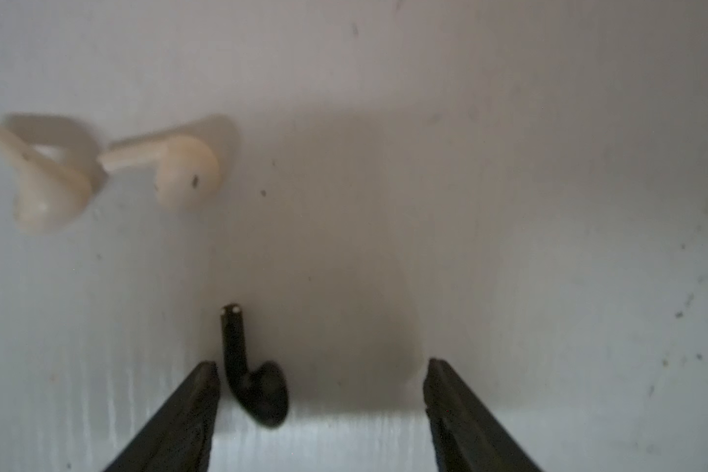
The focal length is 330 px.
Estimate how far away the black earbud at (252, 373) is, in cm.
9.9
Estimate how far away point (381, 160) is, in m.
0.10
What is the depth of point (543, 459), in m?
0.11
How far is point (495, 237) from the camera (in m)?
0.10
